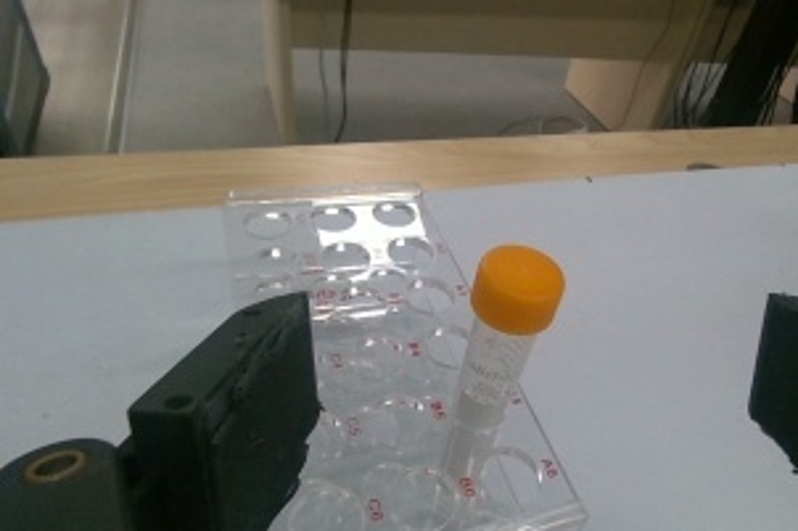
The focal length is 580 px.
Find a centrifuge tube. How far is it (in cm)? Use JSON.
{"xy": [519, 281], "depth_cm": 13.1}
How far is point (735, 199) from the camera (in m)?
0.43
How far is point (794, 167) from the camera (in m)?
0.49
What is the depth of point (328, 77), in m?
1.96
